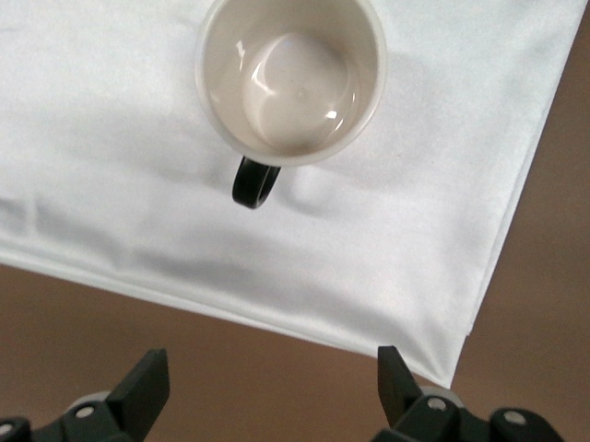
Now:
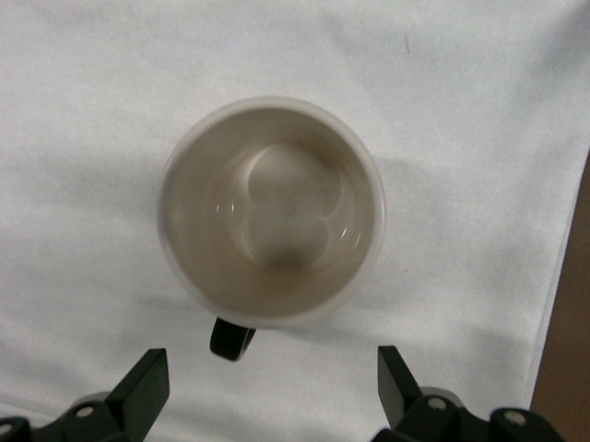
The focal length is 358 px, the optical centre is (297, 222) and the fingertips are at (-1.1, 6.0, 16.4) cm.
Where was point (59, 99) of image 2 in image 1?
out of view
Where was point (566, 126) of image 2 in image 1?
[554, 22]
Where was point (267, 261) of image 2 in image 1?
[277, 142]
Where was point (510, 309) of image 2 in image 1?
[485, 188]
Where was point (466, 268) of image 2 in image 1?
[451, 154]
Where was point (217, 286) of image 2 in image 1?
[242, 137]
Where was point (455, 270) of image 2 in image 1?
[442, 156]
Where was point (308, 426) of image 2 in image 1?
[308, 284]
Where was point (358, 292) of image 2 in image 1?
[357, 172]
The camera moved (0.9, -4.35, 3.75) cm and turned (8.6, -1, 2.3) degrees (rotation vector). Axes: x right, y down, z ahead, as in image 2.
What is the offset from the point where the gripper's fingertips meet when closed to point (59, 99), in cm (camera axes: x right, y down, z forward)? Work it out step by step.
In image 1: out of view, so can't triangulate
Depth ≈ 23.9 cm
Right of the camera ≈ -16.1 cm
Down from the camera ≈ -8.3 cm
From the fingertips = (right, down, depth) - fingertips = (-16.1, -8.3, 23.9) - (-1.1, 6.0, 16.4) = (-15.0, -14.3, 7.5) cm
Between the fingers? no
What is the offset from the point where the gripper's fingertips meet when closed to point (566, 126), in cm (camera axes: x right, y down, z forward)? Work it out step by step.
In image 1: (554, 22)
Lens distortion: small
With the camera's turn undone = (554, 22) rotated by (-8.6, 1, -2.3) degrees = (538, 76)
Disparity in y = 76 - 126 = -50 px
Pixels from centre = 76 - 222 = -146 px
Depth = (focal length × move down - pixels from centre × move ahead) / disparity = (358 × (-4.35) - (-146) × 3.75) / (-50) = (-1557.3 - (-547.5)) / (-50) = -1009.8 / (-50) = 20.2 cm
Right of the camera ≈ 15.4 cm
Down from the camera ≈ -5.5 cm
From the fingertips = (right, down, depth) - fingertips = (15.4, -5.5, 20.2) - (-1.1, 6.0, 16.4) = (16.5, -11.5, 3.8) cm
Between the fingers? no
